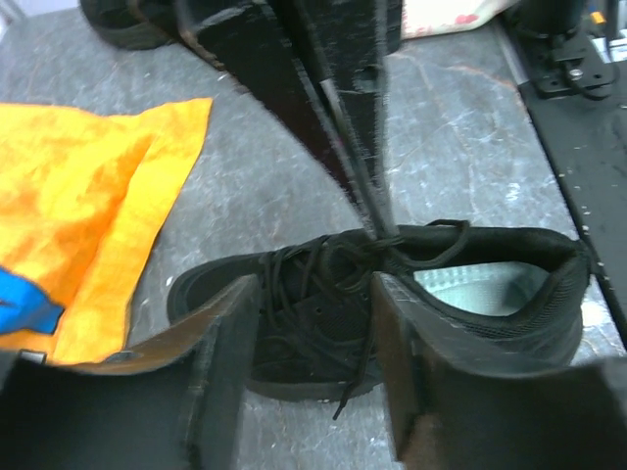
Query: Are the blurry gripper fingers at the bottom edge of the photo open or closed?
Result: Open
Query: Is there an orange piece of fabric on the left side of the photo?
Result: Yes
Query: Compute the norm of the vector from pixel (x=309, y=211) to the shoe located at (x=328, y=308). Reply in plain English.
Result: Close to 15.4 cm.
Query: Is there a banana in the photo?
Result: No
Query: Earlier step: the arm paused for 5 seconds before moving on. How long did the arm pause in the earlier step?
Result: 5 seconds
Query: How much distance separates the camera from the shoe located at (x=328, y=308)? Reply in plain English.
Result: About 22.3 cm.
